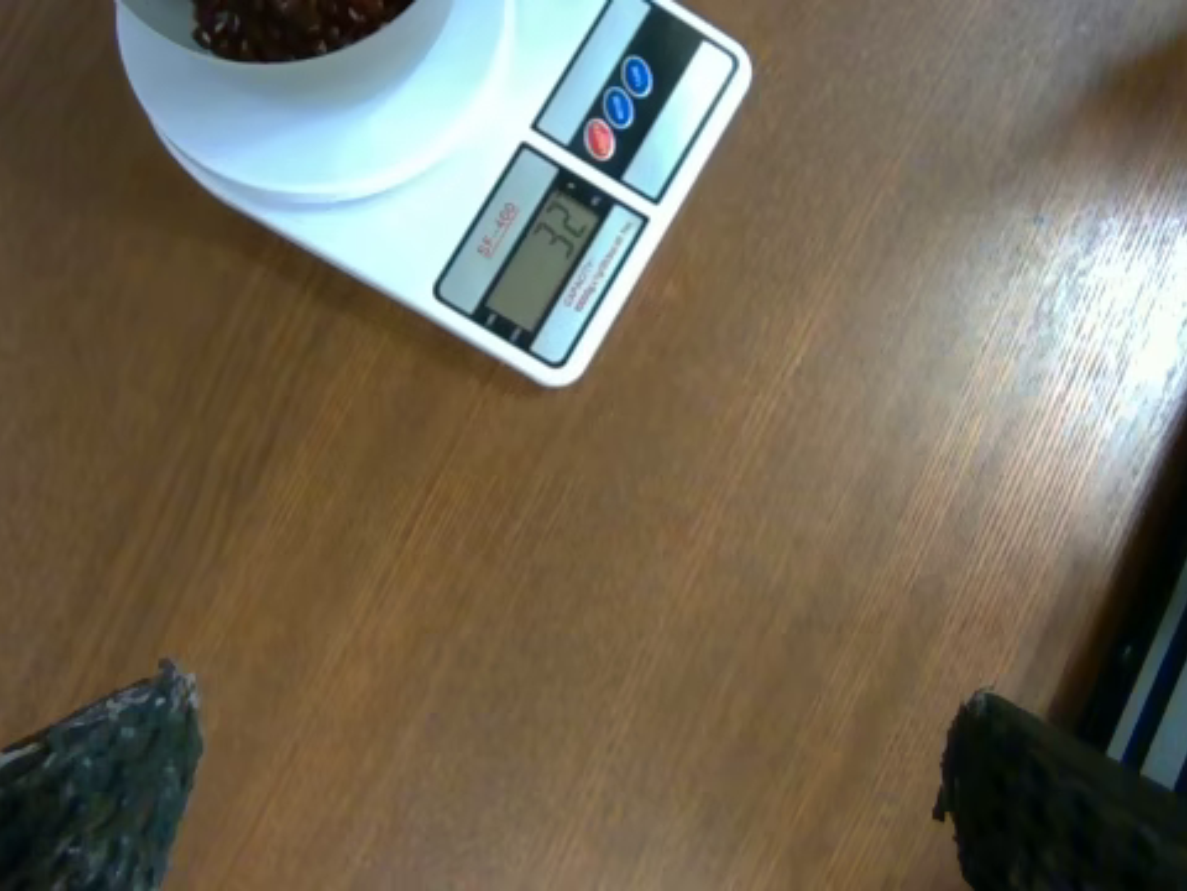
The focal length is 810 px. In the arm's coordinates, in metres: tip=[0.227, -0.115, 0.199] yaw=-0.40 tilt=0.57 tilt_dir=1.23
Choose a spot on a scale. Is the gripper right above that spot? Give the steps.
Scale: pixel (471, 157)
Spot straight below the gripper: (600, 599)
Offset right in the image: about -0.049 m
Offset up in the image: about 0.163 m
Image right, in the arm's axes = (cos(yaw), sin(yaw)) = (cos(-0.40), sin(-0.40)) = (0.921, -0.389)
Image up, in the arm's axes = (-sin(yaw), cos(yaw)) = (0.389, 0.921)
Move = offset right * image right + offset up * image up = -0.049 * (0.921, -0.389) + 0.163 * (0.389, 0.921) = (0.018, 0.169) m
New position = tip + move = (0.227, -0.115) + (0.018, 0.169) = (0.245, 0.054) m
Distance to move = sqrt(0.018^2 + 0.169^2) = 0.170 m
Lined up (within 0.02 m)? 0.170 >= 0.02, so no
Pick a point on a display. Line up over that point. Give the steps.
Display: pixel (565, 226)
Spot straight below the gripper: (600, 599)
Offset right in the image: about -0.014 m
Offset up in the image: about 0.138 m
Image right, in the arm's axes = (cos(yaw), sin(yaw)) = (cos(-0.40), sin(-0.40)) = (0.921, -0.389)
Image up, in the arm's axes = (-sin(yaw), cos(yaw)) = (0.389, 0.921)
Move = offset right * image right + offset up * image up = -0.014 * (0.921, -0.389) + 0.138 * (0.389, 0.921) = (0.041, 0.133) m
New position = tip + move = (0.227, -0.115) + (0.041, 0.133) = (0.268, 0.018) m
Distance to move = sqrt(0.041^2 + 0.133^2) = 0.139 m
Already lined up (within 0.02 m)? 0.139 >= 0.02, so no
